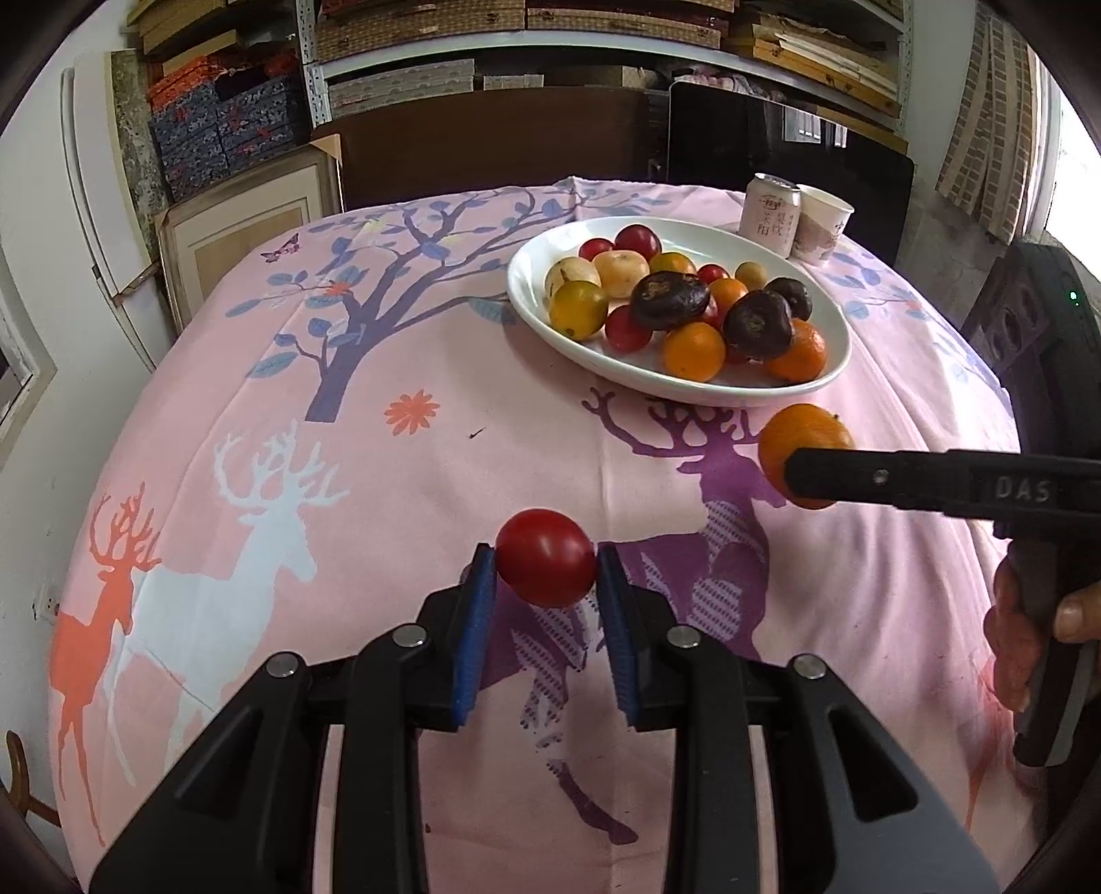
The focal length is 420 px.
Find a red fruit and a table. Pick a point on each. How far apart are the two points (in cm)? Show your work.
Red fruit: pixel (546, 558), depth ≈ 11.7 cm
Table: pixel (481, 384), depth ≈ 24.9 cm
Gap across the image ≈ 8.0 cm
Depth gap = 24.9 - 11.7 = 13.2 cm
Distance = √(gap across the image² + depth gap²) = √(8.0² + 13.2²) = 15.4 cm
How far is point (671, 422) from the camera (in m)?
0.229
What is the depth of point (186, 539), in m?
0.173
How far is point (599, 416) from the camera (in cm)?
23.2
